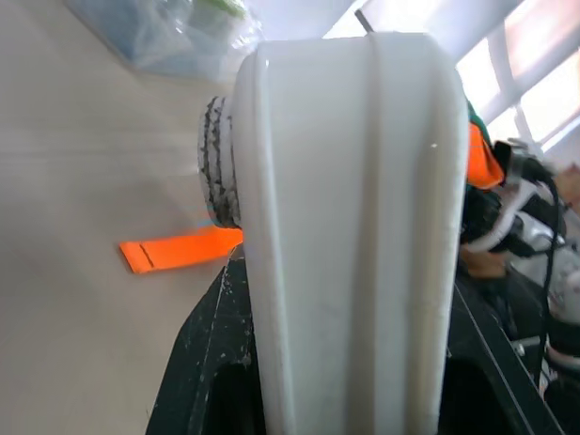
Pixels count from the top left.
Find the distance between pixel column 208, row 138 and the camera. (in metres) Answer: Roughly 0.065 m.
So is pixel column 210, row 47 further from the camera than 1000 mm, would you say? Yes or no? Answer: No.
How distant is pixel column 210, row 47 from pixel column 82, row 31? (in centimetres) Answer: Roughly 17.0 cm.
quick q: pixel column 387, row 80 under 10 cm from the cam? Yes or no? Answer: Yes.
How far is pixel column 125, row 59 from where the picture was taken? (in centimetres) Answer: Roughly 43.5 cm.
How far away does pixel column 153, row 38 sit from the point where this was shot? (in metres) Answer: Roughly 0.431 m.
